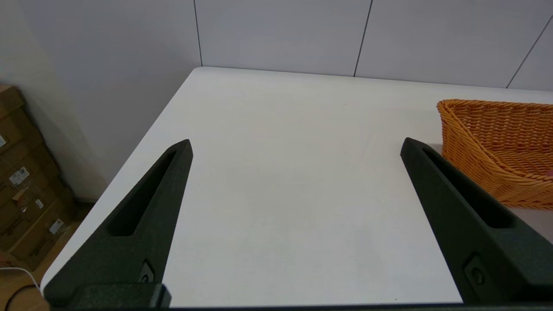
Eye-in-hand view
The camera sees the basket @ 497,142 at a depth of 48.9 centimeters.
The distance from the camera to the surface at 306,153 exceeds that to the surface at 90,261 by 38.7 centimeters.
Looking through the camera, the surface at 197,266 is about 29.1 centimeters away.
